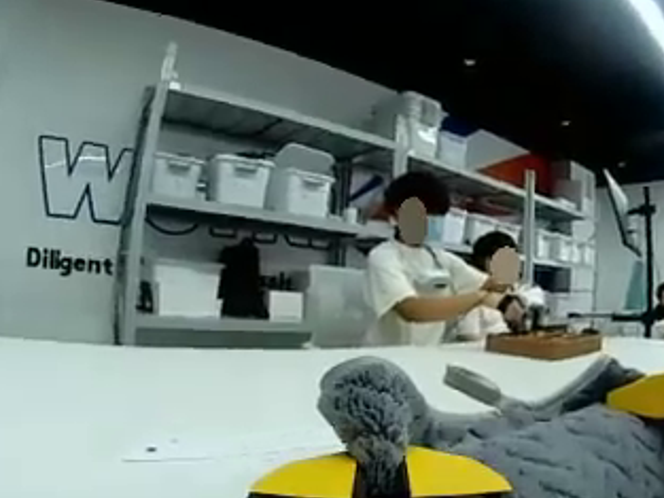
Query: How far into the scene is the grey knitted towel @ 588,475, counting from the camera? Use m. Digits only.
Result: 0.140
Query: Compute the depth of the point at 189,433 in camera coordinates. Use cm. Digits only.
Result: 43.4
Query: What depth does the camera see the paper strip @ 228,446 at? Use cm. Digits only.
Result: 41.1
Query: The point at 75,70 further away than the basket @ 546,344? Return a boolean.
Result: True
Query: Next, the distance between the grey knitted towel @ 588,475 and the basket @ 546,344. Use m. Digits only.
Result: 1.062
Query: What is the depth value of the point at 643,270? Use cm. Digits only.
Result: 178.0
